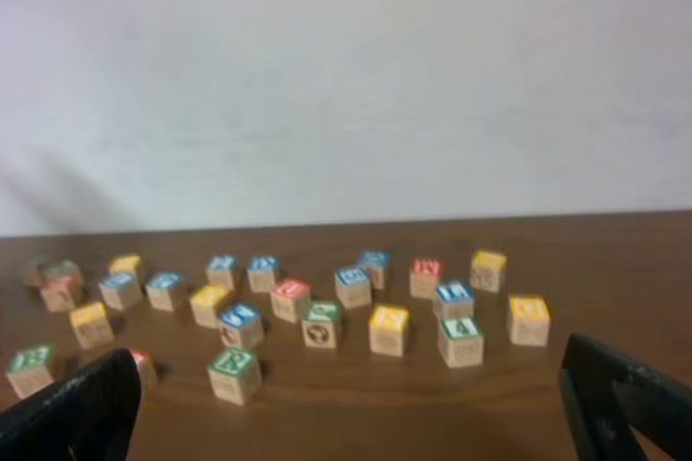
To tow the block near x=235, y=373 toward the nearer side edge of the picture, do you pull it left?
Yes.

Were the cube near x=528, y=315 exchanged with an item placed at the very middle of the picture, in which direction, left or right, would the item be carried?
Right.

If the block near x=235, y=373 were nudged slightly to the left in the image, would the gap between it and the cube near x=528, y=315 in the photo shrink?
No.

